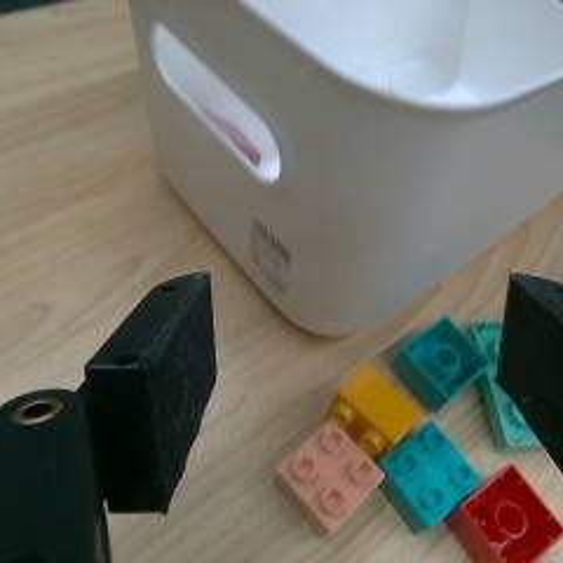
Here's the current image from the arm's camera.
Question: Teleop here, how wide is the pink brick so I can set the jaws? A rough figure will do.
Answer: 0.03 m.

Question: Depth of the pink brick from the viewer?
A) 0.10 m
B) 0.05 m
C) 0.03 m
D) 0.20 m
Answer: D) 0.20 m

